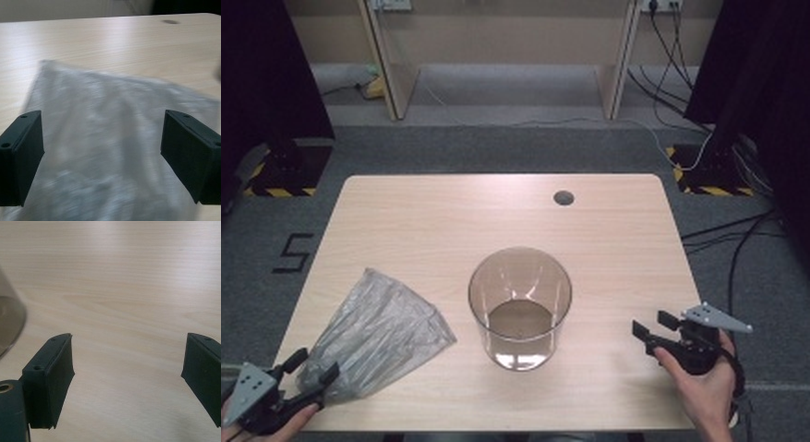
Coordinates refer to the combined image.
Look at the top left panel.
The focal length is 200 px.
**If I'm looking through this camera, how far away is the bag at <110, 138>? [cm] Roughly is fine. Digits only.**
20

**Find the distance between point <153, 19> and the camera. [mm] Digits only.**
629

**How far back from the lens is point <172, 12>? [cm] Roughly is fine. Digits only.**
163

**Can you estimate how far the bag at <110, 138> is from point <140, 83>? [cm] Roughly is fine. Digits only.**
13

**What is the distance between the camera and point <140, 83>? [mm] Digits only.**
301

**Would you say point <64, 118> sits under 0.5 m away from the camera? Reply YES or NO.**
YES

